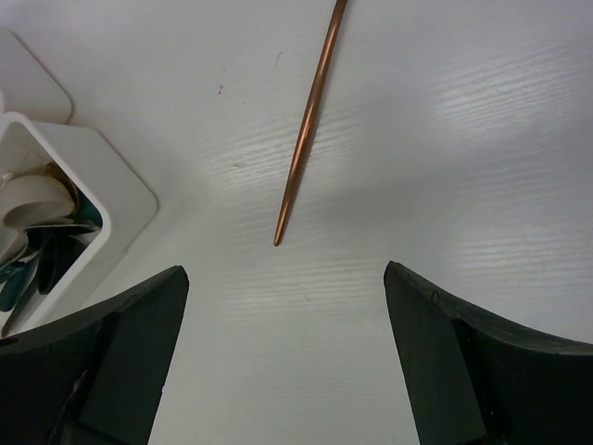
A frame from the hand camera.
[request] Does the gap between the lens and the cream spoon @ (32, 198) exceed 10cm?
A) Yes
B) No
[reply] A
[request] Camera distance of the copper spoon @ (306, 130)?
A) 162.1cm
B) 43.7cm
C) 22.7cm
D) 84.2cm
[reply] C
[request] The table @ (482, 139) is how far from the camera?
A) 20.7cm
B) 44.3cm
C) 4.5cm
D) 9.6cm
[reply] A
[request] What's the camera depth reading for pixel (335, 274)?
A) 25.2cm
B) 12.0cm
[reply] A
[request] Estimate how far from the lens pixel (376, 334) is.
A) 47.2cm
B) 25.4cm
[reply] B
